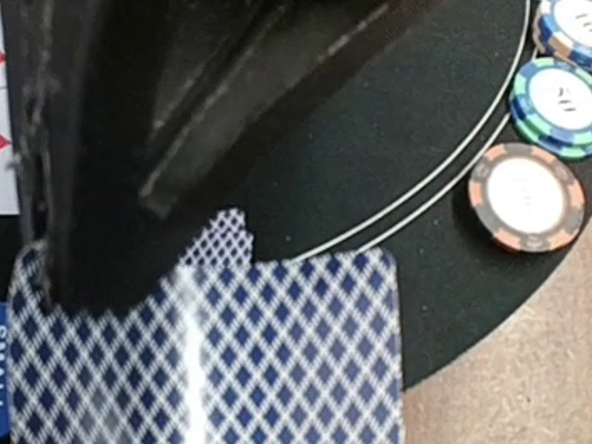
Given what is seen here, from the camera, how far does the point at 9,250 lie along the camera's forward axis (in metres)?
0.186

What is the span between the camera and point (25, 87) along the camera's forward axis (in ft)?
0.198

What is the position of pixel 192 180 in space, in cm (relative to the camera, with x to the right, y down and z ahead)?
(-1.4, -0.6, 7.3)

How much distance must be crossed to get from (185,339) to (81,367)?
1.4 cm

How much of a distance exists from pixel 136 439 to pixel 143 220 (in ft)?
0.090

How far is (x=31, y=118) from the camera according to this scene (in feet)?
0.200

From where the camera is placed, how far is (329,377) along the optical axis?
72 mm

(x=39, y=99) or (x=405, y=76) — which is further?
(x=405, y=76)

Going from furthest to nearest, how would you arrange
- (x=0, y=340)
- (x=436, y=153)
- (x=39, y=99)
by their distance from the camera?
(x=436, y=153)
(x=0, y=340)
(x=39, y=99)

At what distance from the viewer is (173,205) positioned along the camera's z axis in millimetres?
72

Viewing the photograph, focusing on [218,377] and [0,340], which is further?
[0,340]

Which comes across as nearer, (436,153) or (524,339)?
(524,339)

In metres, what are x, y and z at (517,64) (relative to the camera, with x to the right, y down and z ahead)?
(0.089, -0.063, 0.211)

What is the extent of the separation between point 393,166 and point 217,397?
13.9cm

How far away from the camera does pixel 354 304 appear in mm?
76

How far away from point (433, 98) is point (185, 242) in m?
0.153

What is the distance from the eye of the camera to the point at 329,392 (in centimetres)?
7.2

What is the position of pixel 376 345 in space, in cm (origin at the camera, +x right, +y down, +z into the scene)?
(1.1, 1.7, 7.5)

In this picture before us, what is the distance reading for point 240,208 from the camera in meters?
0.188

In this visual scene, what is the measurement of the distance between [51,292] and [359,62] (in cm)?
5.3

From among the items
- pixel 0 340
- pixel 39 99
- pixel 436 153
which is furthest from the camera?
pixel 436 153

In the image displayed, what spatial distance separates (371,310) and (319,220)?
109 millimetres

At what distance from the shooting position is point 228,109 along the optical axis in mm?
76
